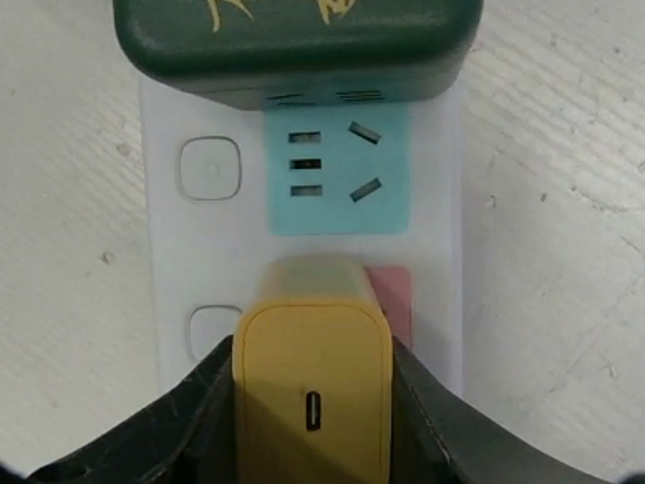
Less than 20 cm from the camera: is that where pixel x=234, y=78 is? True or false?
True.

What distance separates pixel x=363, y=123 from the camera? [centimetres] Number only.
14.8

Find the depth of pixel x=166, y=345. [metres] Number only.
0.164

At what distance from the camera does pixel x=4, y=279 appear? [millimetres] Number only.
222

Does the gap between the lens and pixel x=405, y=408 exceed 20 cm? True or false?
False.

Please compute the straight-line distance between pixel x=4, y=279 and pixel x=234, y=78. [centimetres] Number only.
15.7

